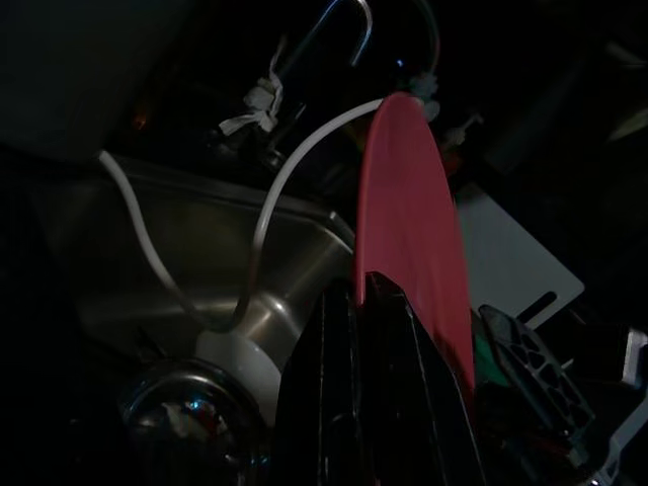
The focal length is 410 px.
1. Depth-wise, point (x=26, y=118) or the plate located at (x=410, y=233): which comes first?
Closer: the plate located at (x=410, y=233)
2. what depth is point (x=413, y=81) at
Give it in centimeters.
Close to 60.8 cm.
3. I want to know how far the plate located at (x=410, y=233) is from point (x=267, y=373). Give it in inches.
Looks like 17.4 in.
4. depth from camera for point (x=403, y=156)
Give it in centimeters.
18.7 cm, roughly.
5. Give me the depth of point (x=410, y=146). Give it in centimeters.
19.3 cm.
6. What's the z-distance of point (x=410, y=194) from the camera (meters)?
Point (x=410, y=194) sits about 0.199 m away.
